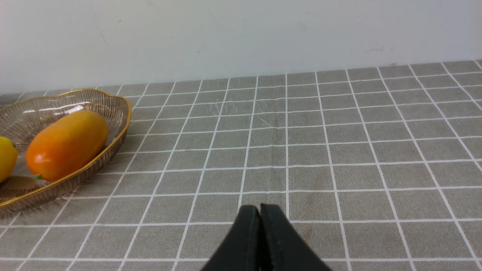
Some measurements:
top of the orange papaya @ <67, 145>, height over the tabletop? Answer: ~53 millimeters
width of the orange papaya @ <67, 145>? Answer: ~65 millimeters
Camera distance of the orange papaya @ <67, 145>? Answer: ~382 millimeters
